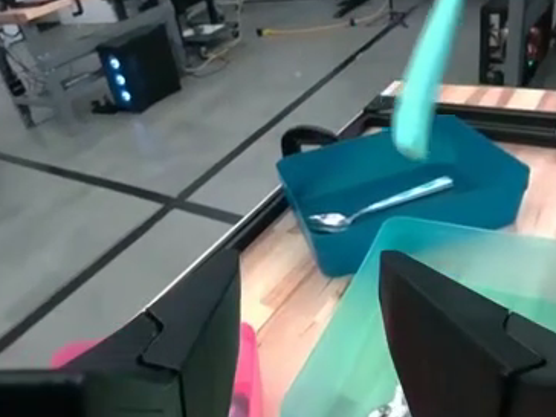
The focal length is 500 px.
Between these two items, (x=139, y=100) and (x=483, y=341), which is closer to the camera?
(x=483, y=341)

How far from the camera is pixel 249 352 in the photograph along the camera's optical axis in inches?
16.94

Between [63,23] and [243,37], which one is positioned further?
[243,37]

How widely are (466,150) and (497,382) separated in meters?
0.64

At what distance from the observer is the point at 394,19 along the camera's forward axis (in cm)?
400.8

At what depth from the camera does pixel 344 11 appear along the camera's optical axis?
438.7 centimetres

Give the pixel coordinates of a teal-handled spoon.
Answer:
(429, 52)

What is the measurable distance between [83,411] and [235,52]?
430.0cm

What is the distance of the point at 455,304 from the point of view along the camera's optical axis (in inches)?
3.12

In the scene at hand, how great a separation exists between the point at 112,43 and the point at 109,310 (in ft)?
6.90

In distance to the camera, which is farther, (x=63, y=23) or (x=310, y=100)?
(x=63, y=23)

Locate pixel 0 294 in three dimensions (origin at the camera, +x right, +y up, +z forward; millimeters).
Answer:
(-1139, -350, 2006)

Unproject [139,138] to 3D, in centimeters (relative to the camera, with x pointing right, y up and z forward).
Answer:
(-86.7, 44.1, 305.9)

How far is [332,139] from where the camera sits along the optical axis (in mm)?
748

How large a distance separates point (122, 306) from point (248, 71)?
93.52 inches

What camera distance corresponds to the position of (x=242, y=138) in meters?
2.77

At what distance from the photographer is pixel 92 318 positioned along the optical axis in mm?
1781

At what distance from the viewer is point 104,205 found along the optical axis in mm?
2446
